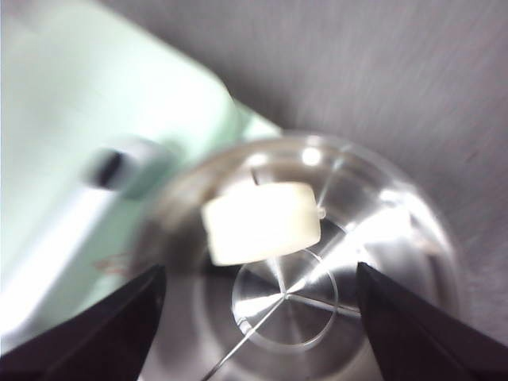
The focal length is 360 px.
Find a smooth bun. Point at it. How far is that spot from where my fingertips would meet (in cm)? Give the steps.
Where the fingertips would meet: at (263, 275), depth ≈ 12.3 cm
Smooth bun: at (262, 222), depth ≈ 16.8 cm
Ahead = object depth − fingertip depth = 16.8 − 12.3 = 4.5 cm
Right of the fingertips ≈ 0.0 cm
Down from the fingertips ≈ -1.4 cm
Total distance = √(ahead² + right² + down²) = √(4.5² + 0.0² + (-1.4)²) = 4.7 cm
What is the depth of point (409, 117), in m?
0.305
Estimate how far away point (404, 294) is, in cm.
9.6
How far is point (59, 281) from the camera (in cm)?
20.4
